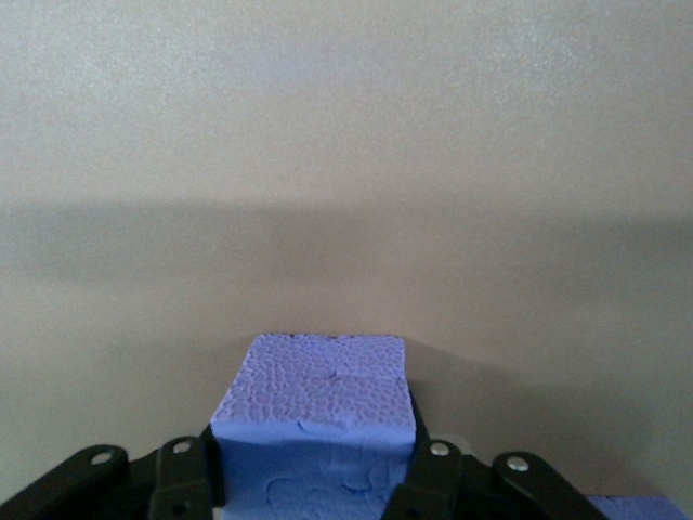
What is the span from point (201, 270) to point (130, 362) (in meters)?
0.05

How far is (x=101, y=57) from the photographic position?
14.3 centimetres

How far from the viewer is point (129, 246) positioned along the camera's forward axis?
0.16m

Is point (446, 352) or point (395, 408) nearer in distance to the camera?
point (395, 408)

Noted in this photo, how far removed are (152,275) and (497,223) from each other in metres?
0.13

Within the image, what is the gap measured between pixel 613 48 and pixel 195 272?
0.17 meters

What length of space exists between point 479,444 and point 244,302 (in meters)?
0.11

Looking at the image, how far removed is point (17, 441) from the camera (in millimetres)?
188

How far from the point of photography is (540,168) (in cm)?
14.6

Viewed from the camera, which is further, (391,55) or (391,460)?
(391,55)

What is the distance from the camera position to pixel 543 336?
0.530 ft

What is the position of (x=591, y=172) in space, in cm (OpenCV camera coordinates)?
(8.4, -3.2, 14.5)

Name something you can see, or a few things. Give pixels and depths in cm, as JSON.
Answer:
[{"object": "purple block", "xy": [314, 380], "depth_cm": 12.9}]

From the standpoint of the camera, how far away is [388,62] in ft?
0.46

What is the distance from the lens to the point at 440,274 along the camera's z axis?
0.16m

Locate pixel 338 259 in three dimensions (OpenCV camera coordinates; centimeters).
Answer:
(-0.4, -0.2, 15.7)

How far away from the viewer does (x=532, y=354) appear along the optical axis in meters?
0.16
